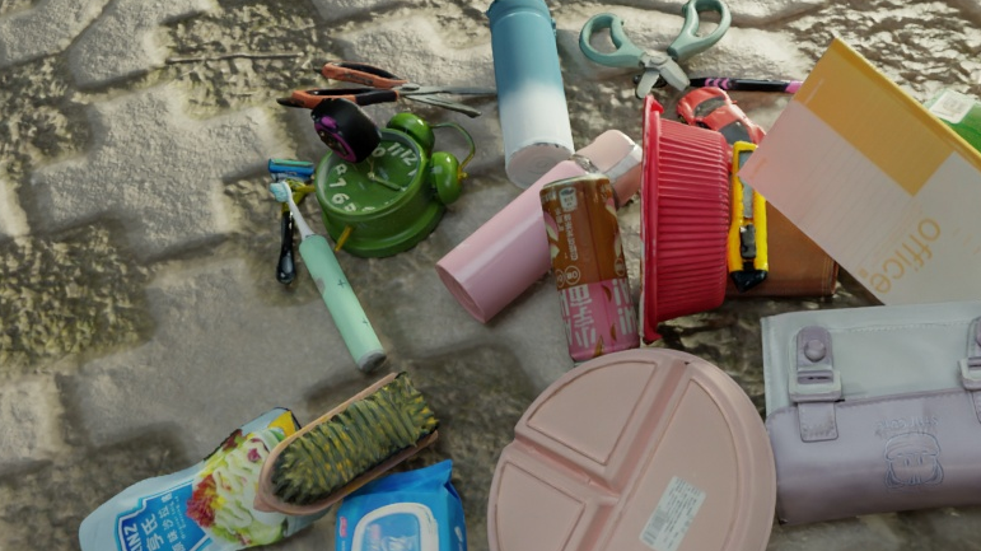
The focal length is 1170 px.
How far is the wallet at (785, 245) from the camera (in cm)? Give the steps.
Edge pixels: (730, 275), (838, 275)
Actual size across the line of sight ≈ 9.0 cm
Apparent size = 838 − 730 = 108 px
Distance from the camera = focal length × actual size / apparent size = 1170 × 9.0 / 108 = 97.5 cm
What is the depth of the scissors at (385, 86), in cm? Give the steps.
Edge pixels: (303, 89), (493, 97)
Actual size across the line of sight ≈ 18.2 cm
Apparent size = √((493 − 303)² + (97 − 89)²) = 190 px
Distance from the camera = focal length × actual size / apparent size = 1170 × 18.2 / 190 = 112.1 cm
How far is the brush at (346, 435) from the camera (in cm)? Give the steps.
Edge pixels: (256, 508), (427, 400)
Actual size across the line of sight ≈ 15.2 cm
Apparent size = √((427 − 256)² + (508 − 400)²) = 202 px
Distance from the camera = focal length × actual size / apparent size = 1170 × 15.2 / 202 = 88.0 cm
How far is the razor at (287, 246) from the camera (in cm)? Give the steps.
Edge pixels: (288, 159), (288, 286)
Actual size across the line of sight ≈ 11.8 cm
Apparent size = 286 − 159 = 127 px
Distance from the camera = focal length × actual size / apparent size = 1170 × 11.8 / 127 = 108.7 cm
